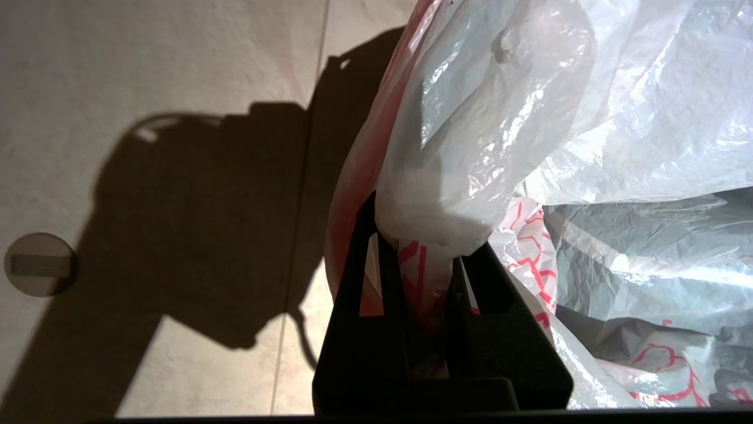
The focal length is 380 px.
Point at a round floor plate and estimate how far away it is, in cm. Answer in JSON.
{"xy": [40, 264], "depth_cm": 34.4}
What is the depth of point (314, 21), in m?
0.355
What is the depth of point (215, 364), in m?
0.378
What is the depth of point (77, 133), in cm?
33.9
